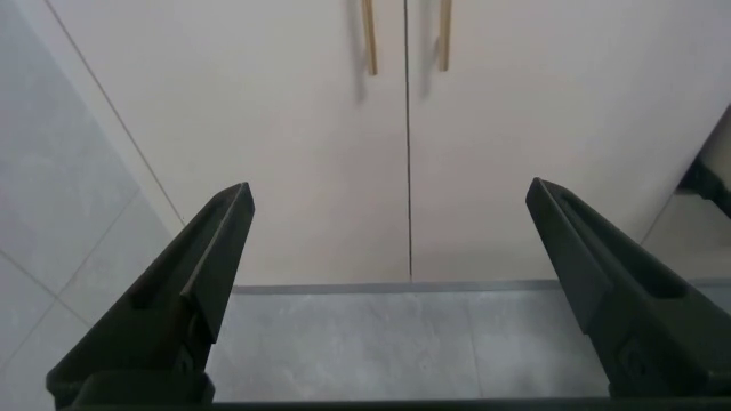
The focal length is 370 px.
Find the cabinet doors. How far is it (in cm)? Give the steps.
Pixel: (515, 136)
Edges: (411, 140), (704, 140)
Apparent size = 704 - 411 = 293 px
True size ≈ 40.5 cm
Distance from the camera = focal length × true size / apparent size = 370 × 40.5 / 293 = 51.1 cm
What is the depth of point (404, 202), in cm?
61.9
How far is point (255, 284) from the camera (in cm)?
81.1
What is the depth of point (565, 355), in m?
0.76
